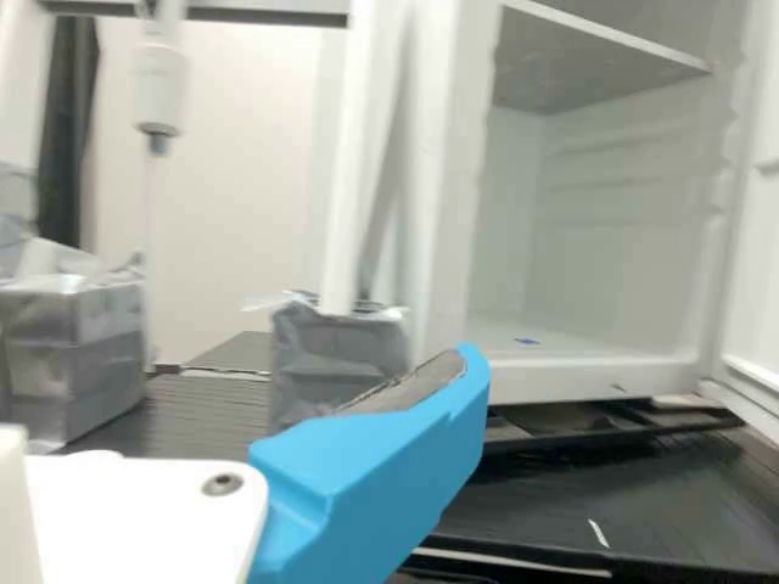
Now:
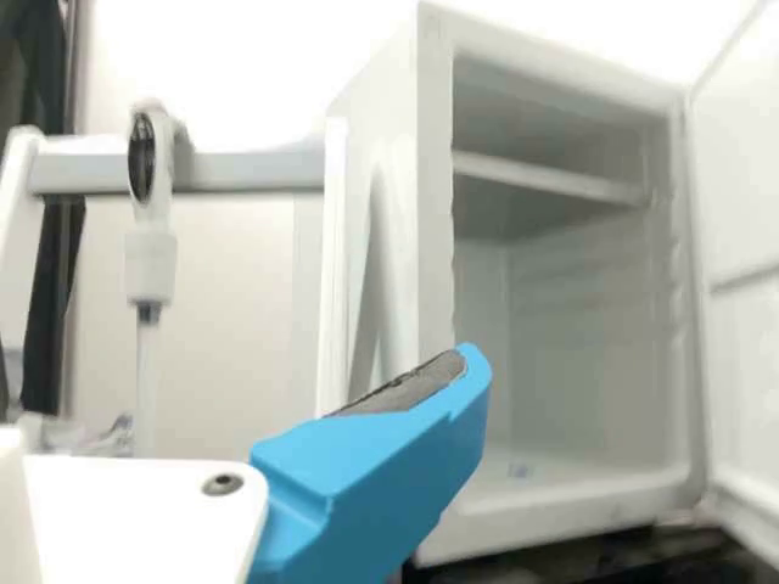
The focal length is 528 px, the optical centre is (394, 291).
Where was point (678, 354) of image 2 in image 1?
[711, 240]
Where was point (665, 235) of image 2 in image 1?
[725, 108]
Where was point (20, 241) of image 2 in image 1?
[26, 55]
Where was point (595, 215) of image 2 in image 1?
[651, 82]
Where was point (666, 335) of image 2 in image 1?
[703, 219]
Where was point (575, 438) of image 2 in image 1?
[587, 318]
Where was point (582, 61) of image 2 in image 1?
out of view
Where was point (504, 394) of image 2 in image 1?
[522, 272]
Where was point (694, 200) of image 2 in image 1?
[765, 68]
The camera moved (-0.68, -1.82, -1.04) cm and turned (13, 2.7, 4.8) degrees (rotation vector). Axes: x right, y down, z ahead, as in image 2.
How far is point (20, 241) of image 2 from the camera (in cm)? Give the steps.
Same point in image 1: (26, 55)
Lens distortion: small
Without the rotation = (26, 55) rotated by (-13, -2.7, -4.8) degrees = (0, 213)
Parallax in y = 213 - 241 = -28 px
Pixels from centre = 213 - 291 = -78 px
Depth = (focal length · move down - pixels from centre · move ahead) / parallax = (528 · (-1.82) - (-78) · (-1.04)) / (-28) = (-960.96 - 81.12) / (-28) = -1042.08 / (-28) = 37.2 cm
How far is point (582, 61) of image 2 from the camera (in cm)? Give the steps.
Same point in image 1: out of view, so can't triangulate
Depth ≈ 45.2 cm
